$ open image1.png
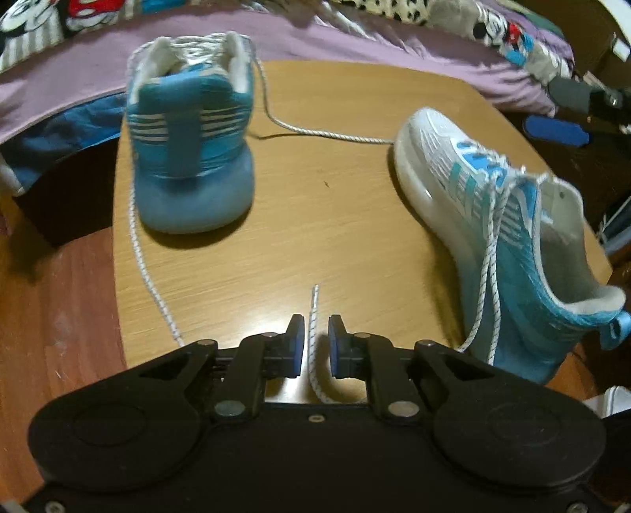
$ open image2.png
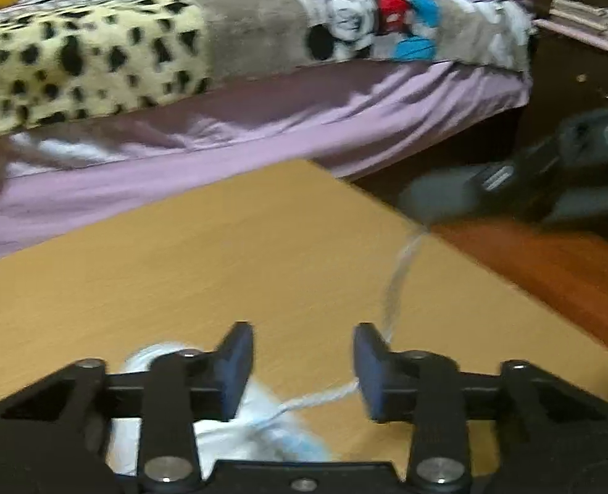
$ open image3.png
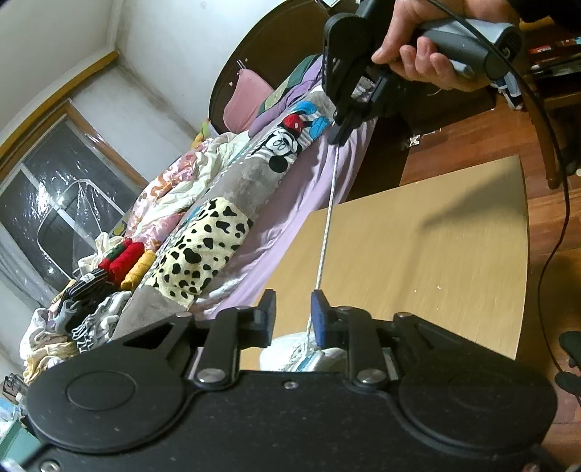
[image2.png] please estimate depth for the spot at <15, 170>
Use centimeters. 42.1
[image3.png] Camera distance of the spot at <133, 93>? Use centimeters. 226.4
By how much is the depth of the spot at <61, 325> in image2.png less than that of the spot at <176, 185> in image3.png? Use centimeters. 120.4
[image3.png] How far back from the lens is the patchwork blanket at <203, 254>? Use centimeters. 62.8
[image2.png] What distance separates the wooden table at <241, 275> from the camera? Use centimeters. 39.0
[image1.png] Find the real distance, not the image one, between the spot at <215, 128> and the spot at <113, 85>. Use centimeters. 33.8
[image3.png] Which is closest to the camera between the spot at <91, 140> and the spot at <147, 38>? spot at <147, 38>
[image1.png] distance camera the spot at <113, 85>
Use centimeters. 29.5
